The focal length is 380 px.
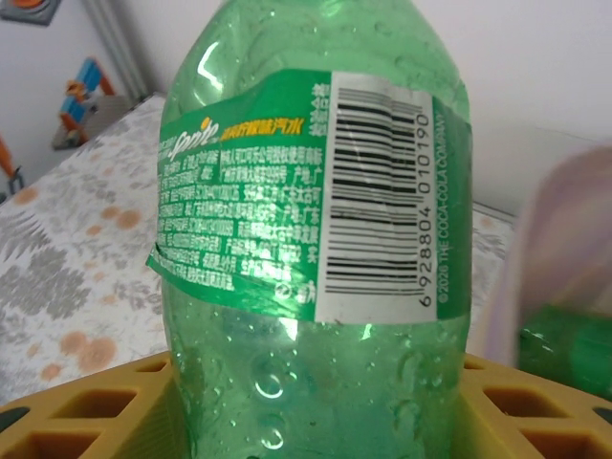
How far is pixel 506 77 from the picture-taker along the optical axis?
1.487ft

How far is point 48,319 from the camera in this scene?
0.505 metres

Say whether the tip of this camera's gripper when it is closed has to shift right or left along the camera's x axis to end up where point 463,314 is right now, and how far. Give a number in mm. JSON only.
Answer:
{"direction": "right", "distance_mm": 25}

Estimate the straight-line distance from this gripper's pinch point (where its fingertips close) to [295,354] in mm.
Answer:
43

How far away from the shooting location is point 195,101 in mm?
66

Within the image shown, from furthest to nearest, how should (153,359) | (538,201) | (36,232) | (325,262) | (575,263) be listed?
(36,232)
(575,263)
(538,201)
(153,359)
(325,262)

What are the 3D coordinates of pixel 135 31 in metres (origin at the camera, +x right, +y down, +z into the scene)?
(-0.367, -0.422, 0.797)

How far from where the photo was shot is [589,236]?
24.9cm

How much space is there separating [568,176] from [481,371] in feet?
0.596

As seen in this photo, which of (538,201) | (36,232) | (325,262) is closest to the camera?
(325,262)

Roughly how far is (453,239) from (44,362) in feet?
1.854

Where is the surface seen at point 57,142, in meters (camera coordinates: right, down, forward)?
(-0.511, -0.178, 0.765)

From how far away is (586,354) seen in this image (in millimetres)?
282

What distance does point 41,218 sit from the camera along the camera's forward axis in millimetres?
623

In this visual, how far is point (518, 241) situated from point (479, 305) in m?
0.327

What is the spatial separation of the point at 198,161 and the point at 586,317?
0.349 metres

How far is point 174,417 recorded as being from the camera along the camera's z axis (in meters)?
0.076

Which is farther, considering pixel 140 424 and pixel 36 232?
pixel 36 232

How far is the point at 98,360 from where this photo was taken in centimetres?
46.5

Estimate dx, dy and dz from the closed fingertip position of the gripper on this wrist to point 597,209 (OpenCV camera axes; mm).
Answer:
(180, -46, 138)

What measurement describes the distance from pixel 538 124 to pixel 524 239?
1.242 feet

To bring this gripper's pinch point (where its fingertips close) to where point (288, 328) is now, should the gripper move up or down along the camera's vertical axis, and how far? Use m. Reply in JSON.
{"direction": "up", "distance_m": 0.020}

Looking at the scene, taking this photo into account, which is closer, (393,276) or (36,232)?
(393,276)

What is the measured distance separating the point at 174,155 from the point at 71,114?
0.868 m

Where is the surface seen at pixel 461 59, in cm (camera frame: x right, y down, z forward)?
(19.2, -21.0, 46.4)

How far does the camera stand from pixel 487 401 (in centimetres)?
6.5

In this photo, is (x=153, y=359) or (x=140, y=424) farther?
(x=153, y=359)
